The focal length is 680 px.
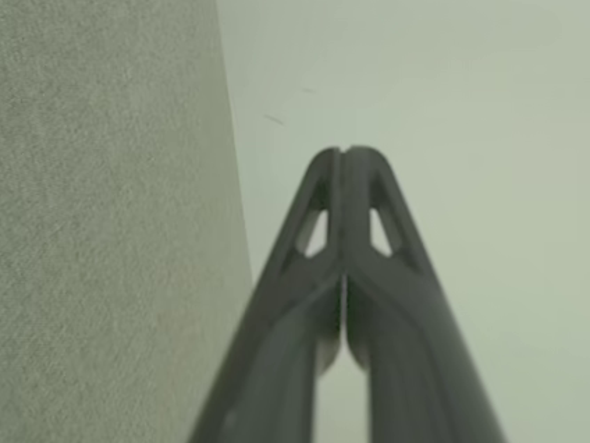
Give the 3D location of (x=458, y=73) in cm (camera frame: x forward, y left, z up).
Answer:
(60.0, -15.1, 13.6)

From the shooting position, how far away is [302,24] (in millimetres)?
594

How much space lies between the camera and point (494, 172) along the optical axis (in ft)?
2.12

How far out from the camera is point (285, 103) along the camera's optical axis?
0.64m

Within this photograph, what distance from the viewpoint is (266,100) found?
0.64 m

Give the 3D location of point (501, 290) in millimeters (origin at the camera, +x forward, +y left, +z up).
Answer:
(681, -211, -70)

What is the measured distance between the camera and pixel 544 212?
25.34 inches

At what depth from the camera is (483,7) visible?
564mm

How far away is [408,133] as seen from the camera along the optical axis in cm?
63.9

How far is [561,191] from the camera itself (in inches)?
24.77

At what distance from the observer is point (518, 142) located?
624mm

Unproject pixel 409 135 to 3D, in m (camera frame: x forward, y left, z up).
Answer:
(0.641, -0.112, 0.083)
